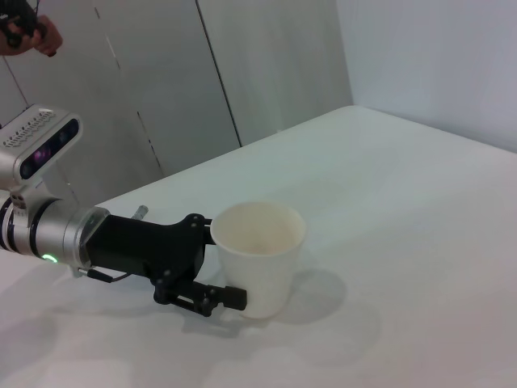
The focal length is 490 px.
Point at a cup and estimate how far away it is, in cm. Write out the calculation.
Location: (259, 236)
Opposite edges: (250, 202), (282, 306)
Size in pixels = √((282 − 250)² + (306 − 202)²) = 109 px
Physical size ≈ 9.6 cm
Distance from the camera = focal length × physical size ÷ size in pixels = 490 × 9.6 ÷ 109 = 43.2 cm
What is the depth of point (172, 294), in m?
0.401
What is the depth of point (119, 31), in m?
2.092
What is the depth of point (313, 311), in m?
0.420
